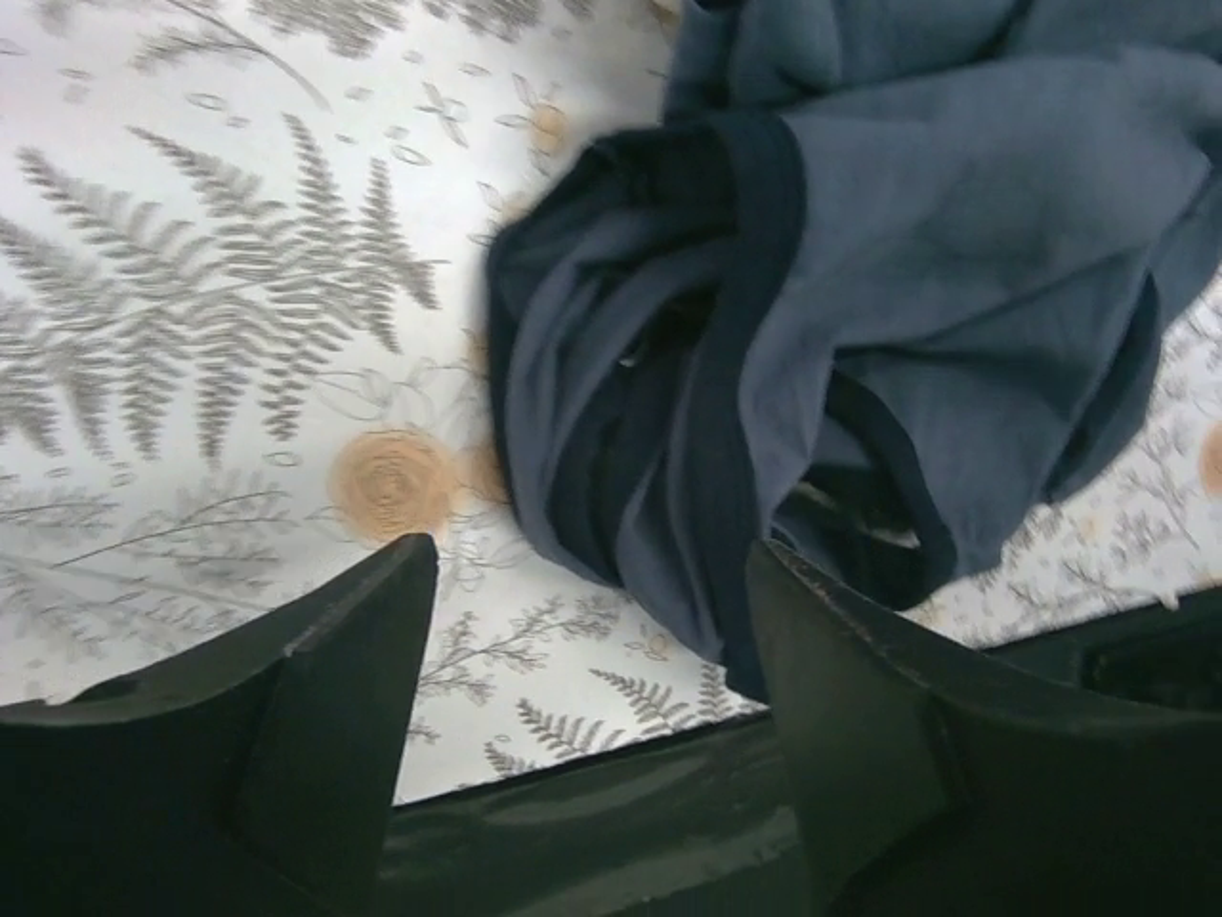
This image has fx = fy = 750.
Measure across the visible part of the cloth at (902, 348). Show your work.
Physical span ≈ 24.5 cm
Endpoints: (491, 348), (1158, 348)
Span in pixels = 1158 − 491 = 667 px
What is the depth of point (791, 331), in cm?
21.6
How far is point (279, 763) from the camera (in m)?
0.08
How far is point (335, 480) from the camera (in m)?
0.25
